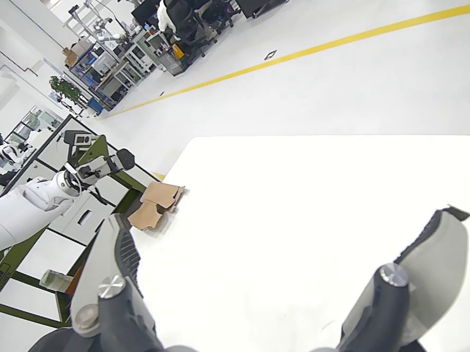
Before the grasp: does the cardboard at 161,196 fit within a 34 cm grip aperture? Yes.
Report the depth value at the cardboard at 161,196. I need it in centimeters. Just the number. 69.5
